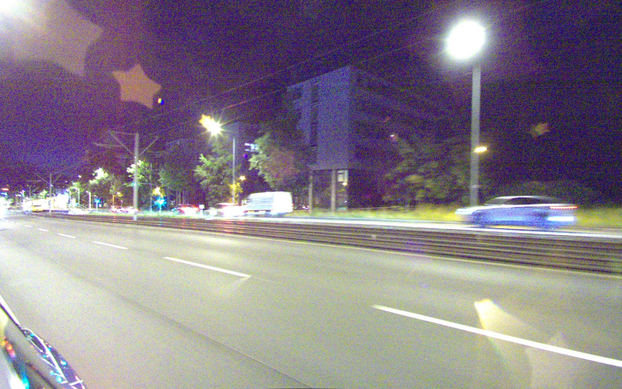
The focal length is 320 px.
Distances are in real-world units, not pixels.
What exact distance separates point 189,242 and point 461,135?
1150 inches

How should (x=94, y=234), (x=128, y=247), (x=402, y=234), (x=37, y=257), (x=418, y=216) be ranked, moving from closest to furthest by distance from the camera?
(x=37, y=257), (x=128, y=247), (x=402, y=234), (x=94, y=234), (x=418, y=216)

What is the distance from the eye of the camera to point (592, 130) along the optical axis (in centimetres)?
3455

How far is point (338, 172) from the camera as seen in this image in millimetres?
47123

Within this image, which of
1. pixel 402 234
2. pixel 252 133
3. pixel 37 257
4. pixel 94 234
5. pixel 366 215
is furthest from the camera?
pixel 252 133

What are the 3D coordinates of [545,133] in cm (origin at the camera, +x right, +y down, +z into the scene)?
(4357, -1061, 5890)

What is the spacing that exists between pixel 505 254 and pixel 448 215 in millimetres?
18994

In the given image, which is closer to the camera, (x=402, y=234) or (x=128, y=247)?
(x=128, y=247)

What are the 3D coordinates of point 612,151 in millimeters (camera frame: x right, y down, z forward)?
(30204, -3972, 31866)

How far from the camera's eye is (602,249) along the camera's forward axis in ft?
27.9

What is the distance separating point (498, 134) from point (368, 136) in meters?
24.6

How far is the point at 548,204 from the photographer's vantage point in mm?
14662

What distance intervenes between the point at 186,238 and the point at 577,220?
1623 cm

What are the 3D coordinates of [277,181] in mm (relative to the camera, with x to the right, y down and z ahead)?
(-3298, -1366, 36843)

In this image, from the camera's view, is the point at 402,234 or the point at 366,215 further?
the point at 366,215

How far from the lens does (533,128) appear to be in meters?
61.5

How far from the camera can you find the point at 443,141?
1191 inches

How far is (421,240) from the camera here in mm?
10290

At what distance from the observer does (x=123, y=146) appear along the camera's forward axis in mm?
26334

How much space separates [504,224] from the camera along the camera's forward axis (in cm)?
1590

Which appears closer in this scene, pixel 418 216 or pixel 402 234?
pixel 402 234

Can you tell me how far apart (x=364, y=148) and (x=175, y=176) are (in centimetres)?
3644

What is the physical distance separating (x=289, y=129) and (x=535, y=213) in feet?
91.8
